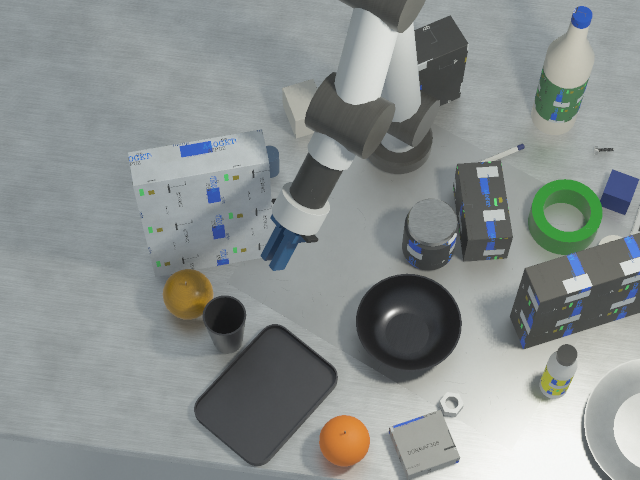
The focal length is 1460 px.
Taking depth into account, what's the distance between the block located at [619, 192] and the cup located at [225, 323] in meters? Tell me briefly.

Looks like 0.67 m.

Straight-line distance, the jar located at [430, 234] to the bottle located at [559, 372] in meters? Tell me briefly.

About 0.29 m, straight-line.

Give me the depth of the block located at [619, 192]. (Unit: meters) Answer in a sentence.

That's 2.35 m.

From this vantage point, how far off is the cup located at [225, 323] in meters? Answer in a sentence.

It's 2.29 m away.

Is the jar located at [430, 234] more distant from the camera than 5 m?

no

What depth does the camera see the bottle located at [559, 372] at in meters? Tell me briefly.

Somewhere near 2.16 m.

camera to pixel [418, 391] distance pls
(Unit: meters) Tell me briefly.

Around 2.26 m.

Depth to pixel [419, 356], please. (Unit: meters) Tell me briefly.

Roughly 2.27 m from the viewpoint.

